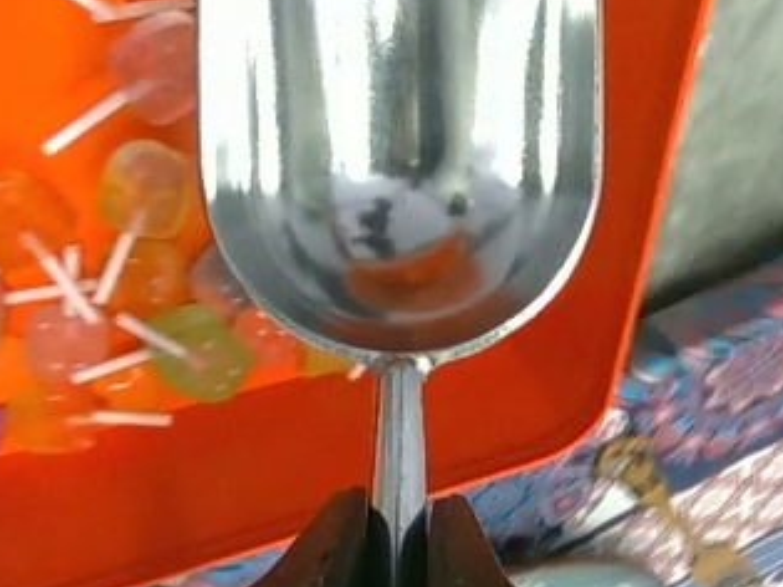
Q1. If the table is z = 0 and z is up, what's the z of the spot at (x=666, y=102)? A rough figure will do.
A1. 0.05 m

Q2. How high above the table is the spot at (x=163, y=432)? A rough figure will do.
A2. 0.02 m

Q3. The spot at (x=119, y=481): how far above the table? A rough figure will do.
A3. 0.03 m

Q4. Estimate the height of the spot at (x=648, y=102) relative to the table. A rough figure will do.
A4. 0.05 m

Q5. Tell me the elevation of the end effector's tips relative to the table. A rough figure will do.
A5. 0.12 m

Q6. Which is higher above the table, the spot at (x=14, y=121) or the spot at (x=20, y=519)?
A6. the spot at (x=20, y=519)

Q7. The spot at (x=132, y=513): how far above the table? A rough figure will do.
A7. 0.04 m

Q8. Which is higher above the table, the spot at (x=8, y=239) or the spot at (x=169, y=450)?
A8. the spot at (x=169, y=450)

